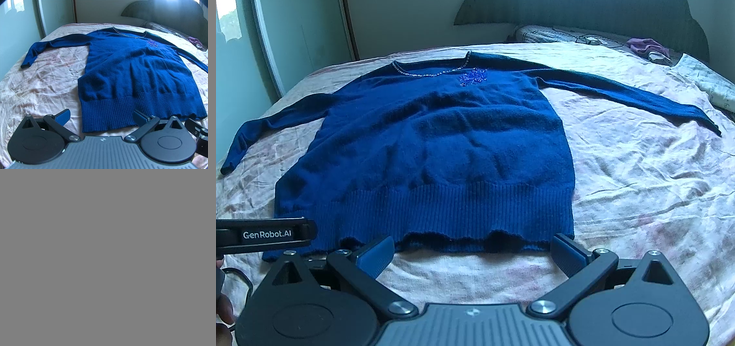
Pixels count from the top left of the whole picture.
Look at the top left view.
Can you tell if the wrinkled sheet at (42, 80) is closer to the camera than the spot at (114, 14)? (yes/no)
yes

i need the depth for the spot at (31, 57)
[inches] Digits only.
12.0

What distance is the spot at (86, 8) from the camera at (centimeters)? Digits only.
114.0

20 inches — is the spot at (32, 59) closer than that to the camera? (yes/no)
yes

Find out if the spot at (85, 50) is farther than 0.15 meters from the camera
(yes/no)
yes

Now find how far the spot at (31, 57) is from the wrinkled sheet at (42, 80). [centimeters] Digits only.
17.6

